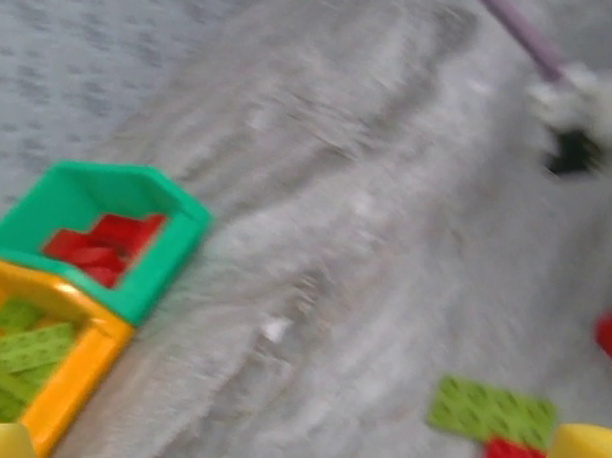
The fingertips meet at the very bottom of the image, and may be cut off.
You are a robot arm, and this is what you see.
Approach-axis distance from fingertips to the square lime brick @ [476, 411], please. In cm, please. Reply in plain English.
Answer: Looks like 16.0 centimetres.
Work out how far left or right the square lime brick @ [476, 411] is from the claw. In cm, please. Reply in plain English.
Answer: Best guess: 10.7 centimetres right.
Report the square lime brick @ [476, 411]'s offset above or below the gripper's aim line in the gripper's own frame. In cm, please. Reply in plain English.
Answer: Move 13.1 centimetres down.
